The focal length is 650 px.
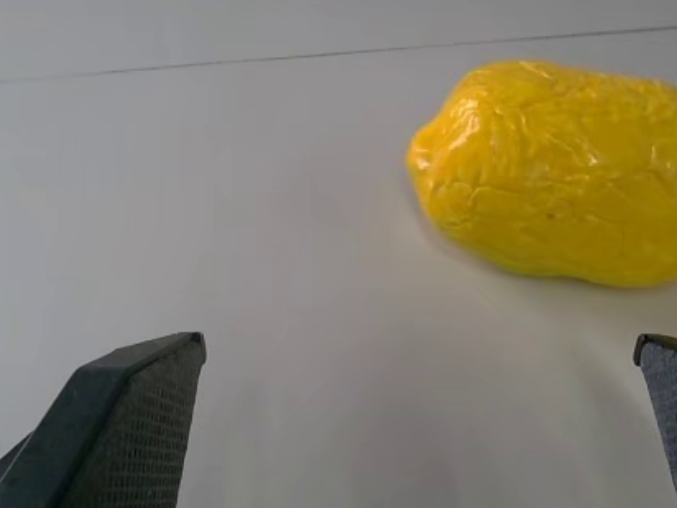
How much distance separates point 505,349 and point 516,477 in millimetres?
34

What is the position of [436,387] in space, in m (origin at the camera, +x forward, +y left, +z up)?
(0.139, -0.021, -0.029)

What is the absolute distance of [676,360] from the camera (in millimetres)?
89

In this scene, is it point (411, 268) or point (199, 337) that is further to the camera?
point (411, 268)

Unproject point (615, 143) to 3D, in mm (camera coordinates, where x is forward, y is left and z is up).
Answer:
(140, -60, 24)

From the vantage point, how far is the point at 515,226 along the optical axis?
15.2cm

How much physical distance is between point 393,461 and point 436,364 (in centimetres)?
2.8

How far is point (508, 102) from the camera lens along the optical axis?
0.149 metres

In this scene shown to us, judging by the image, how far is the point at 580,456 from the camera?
0.411 ft

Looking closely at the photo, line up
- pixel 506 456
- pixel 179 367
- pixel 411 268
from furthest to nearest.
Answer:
pixel 411 268, pixel 506 456, pixel 179 367

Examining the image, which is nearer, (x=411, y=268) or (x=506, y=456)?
(x=506, y=456)

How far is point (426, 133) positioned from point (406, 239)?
0.028 m

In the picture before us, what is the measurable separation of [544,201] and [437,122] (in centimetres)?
3.5

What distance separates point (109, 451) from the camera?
0.067 m

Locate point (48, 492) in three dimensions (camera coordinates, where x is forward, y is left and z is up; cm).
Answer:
(6.0, 2.7, -2.2)

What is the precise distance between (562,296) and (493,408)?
4.1 cm

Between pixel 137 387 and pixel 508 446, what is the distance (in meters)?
0.082

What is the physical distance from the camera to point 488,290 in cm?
16.2

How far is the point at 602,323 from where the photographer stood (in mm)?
155

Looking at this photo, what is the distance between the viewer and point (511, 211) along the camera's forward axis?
15.1 centimetres

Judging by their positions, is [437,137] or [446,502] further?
[437,137]

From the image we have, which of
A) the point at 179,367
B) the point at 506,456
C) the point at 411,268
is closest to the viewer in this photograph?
the point at 179,367

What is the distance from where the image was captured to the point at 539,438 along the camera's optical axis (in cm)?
12.9
